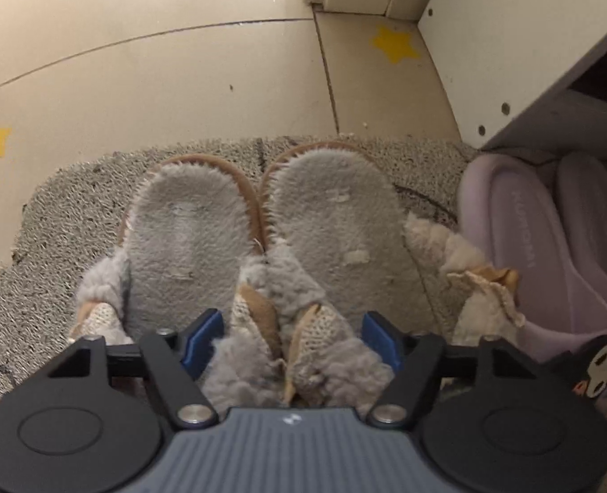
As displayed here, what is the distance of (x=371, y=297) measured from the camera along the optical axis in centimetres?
16.5

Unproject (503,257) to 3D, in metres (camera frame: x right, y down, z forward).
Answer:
(0.124, 0.007, 0.177)

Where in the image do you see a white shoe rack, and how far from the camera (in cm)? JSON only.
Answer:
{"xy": [527, 53], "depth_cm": 13.4}

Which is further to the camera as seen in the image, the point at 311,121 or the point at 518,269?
the point at 311,121

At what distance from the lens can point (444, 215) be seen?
0.692 ft

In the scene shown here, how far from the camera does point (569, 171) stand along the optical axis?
204mm

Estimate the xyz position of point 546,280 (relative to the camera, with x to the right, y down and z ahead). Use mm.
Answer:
(163, 24, 176)

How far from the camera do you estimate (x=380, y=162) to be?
8.40 inches

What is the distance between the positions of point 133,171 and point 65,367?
161 mm

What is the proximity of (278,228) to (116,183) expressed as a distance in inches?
4.71

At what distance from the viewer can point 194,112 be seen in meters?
0.214

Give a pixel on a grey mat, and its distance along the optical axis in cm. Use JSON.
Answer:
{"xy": [45, 214], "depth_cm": 18.6}

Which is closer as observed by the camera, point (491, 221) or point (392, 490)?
point (392, 490)

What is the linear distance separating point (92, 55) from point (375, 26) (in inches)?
10.35

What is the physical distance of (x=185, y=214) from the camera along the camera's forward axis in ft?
0.550

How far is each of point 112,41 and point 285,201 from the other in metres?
0.237

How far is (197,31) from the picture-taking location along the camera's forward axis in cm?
23.0

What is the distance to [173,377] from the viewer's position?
7.2cm

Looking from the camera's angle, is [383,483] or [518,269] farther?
[518,269]
